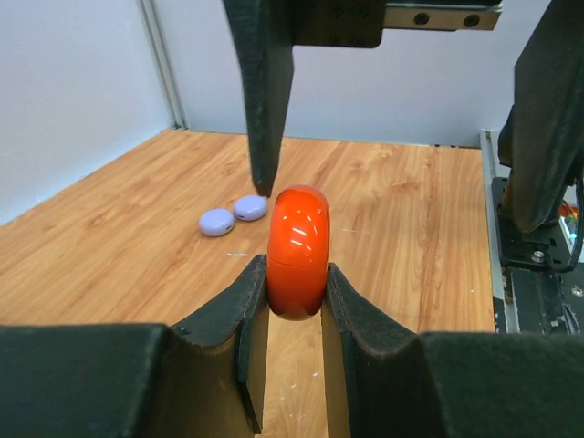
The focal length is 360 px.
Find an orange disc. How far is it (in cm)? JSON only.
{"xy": [301, 223], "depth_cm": 11.7}
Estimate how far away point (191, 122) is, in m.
0.95
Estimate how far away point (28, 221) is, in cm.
56.9
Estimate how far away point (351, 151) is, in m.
0.69
